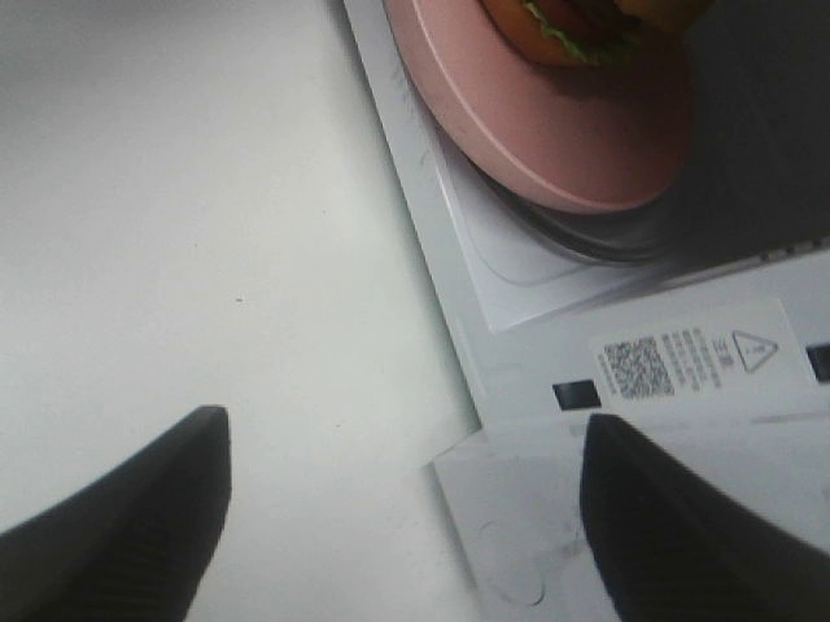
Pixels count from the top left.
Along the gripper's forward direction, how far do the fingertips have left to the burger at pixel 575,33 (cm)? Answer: Still 25.3 cm.
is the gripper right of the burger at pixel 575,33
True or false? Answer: false
